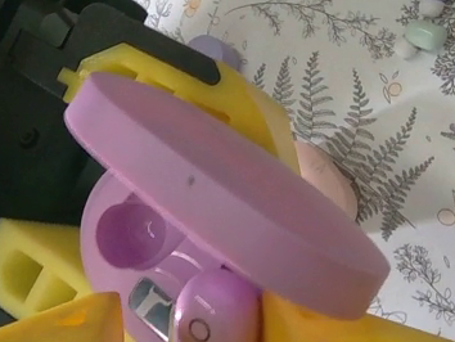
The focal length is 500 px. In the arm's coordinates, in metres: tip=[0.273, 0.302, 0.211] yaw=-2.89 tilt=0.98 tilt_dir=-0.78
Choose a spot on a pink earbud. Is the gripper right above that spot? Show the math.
Pink earbud: pixel (216, 323)
Where the gripper would land: (193, 314)
Gap right in the picture ≈ 0.007 m
Gap up in the picture ≈ -0.002 m
Picture right, in the arm's axes = (cos(yaw), sin(yaw)) = (cos(-2.89), sin(-2.89)) = (-0.969, -0.249)
Picture up, in the arm's axes = (-sin(yaw), cos(yaw)) = (0.249, -0.969)
Move = gap right · picture right + gap up · picture up = 0.007 · (-0.969, -0.249) + (-0.002) · (0.249, -0.969) = (-0.007, 0.000) m
Goal = tip + move = (0.273, 0.302) + (-0.007, 0.000) = (0.266, 0.302) m
Distance to move = √((-0.007)² + 0.000²) = 0.007 m
Lined up (within 0.02 m)? 0.007 < 0.02, so yes
